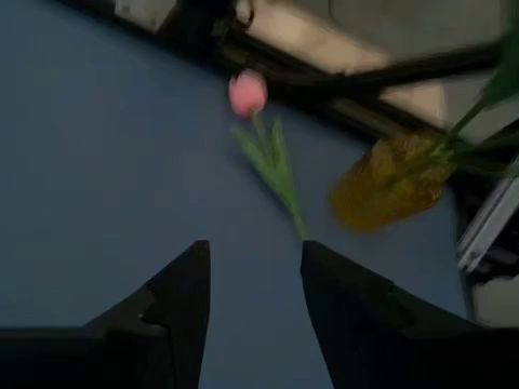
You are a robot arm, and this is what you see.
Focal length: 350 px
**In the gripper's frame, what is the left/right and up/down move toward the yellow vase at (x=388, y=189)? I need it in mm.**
Right: 127 millimeters and down: 39 millimeters

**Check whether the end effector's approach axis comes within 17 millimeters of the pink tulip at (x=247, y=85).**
No

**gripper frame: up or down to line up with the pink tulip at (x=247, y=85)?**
Up

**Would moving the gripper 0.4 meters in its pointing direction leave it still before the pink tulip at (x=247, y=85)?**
No

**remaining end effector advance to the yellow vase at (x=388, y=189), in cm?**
18 centimeters

